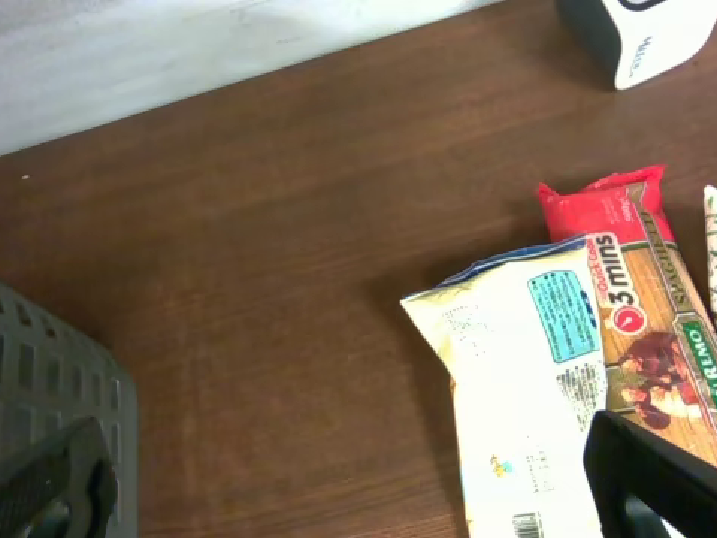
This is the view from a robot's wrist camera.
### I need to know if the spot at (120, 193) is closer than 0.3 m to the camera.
Nope

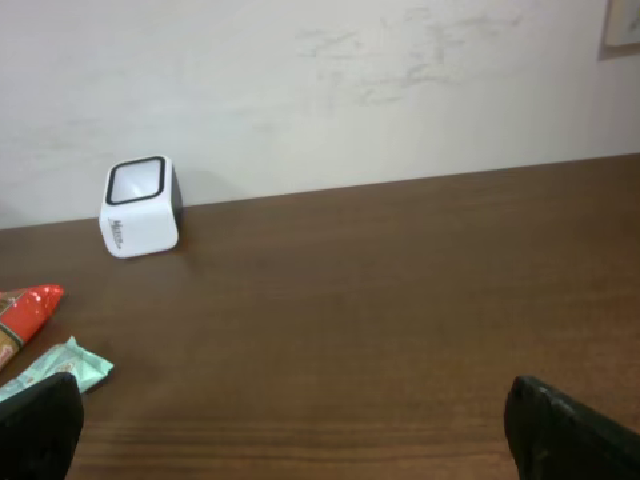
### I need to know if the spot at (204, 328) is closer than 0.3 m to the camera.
Nope

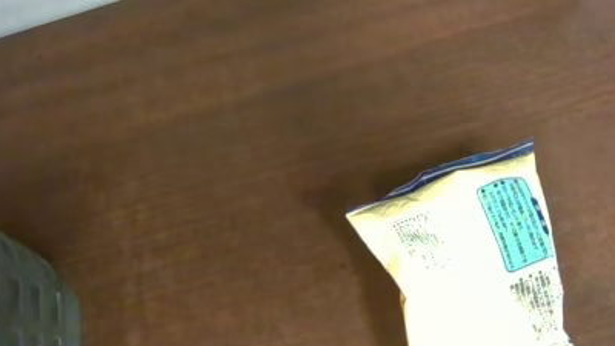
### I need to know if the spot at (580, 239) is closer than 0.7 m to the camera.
Yep

